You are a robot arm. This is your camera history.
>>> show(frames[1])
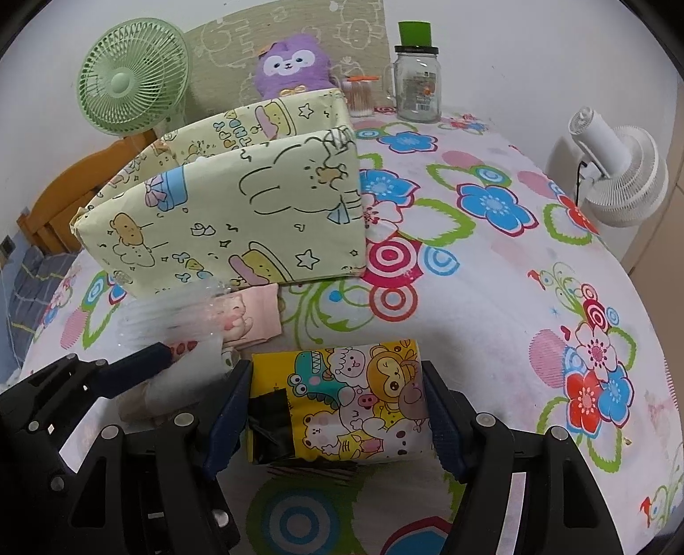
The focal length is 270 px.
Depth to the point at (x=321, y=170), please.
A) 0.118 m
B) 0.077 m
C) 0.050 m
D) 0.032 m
A
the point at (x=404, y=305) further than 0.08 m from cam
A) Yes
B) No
A
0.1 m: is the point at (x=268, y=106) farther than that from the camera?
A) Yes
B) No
A
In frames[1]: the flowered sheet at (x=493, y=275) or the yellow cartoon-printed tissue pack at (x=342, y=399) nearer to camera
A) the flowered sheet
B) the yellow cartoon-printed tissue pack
B
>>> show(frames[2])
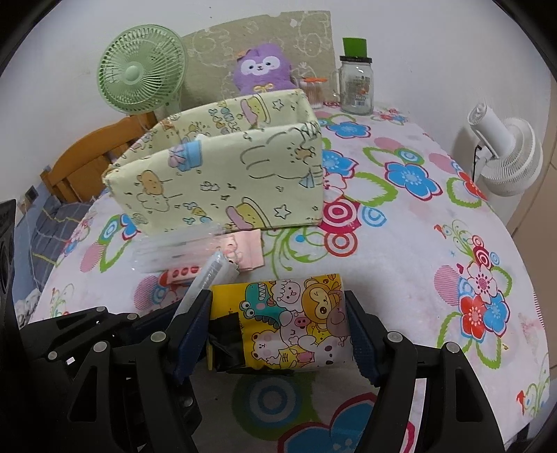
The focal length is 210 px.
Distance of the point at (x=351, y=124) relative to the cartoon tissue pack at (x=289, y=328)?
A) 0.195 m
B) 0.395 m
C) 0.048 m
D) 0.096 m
B
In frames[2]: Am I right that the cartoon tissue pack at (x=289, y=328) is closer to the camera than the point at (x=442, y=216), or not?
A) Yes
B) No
A
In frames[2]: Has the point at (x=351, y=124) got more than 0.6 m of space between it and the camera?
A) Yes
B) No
B
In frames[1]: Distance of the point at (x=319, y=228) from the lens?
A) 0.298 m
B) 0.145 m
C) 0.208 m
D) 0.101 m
B
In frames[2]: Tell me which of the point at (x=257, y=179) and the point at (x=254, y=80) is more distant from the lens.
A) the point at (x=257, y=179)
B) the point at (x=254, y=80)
B
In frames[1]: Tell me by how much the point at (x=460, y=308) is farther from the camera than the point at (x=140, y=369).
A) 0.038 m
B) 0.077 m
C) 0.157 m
A
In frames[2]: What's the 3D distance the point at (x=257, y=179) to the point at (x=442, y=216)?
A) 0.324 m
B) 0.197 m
B
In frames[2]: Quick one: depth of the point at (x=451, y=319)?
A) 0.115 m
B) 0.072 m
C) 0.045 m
A
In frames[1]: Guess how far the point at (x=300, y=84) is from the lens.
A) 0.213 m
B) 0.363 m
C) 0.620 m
B
